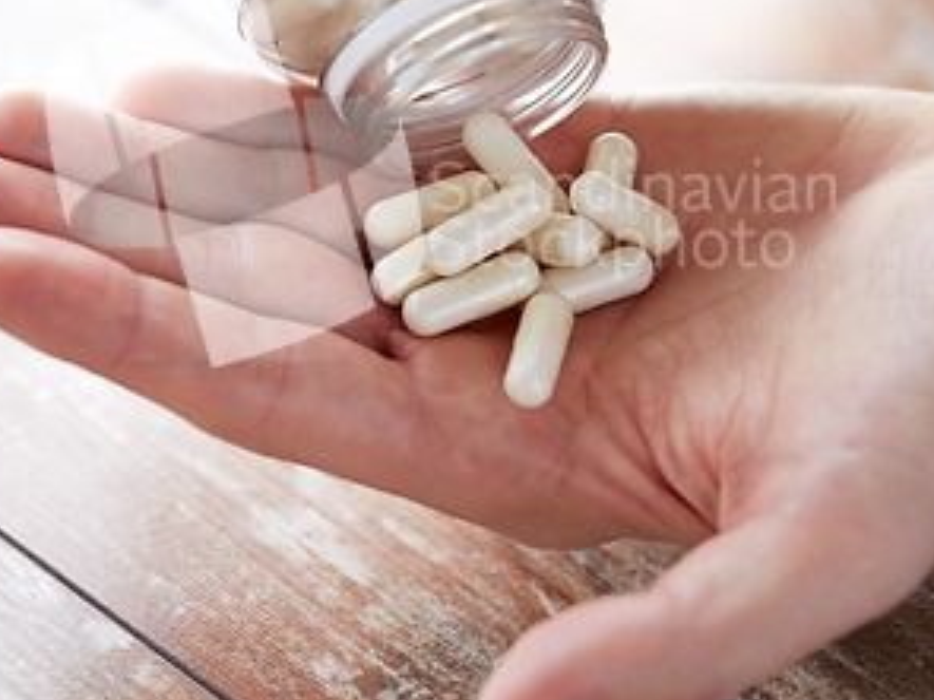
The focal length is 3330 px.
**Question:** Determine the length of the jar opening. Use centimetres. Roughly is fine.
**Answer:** around 4 centimeters

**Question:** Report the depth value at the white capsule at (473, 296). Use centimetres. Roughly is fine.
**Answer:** Around 51 centimeters.

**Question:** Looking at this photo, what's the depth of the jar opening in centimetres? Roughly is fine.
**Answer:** The depth is 53 centimeters.

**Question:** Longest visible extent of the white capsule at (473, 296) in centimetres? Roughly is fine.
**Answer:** Around 2 centimeters long.

